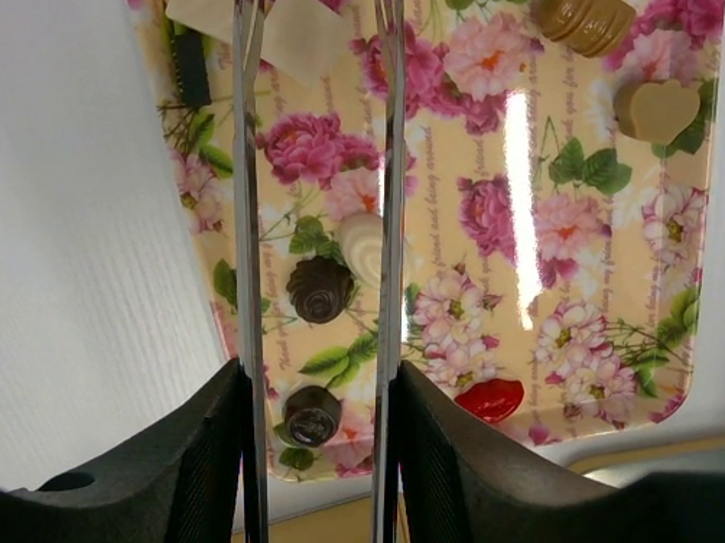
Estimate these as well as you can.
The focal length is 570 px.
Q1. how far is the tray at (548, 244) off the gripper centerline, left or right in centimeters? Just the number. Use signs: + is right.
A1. +10.0

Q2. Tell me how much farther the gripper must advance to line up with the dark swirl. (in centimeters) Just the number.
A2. 7.7

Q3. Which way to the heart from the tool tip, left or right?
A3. right

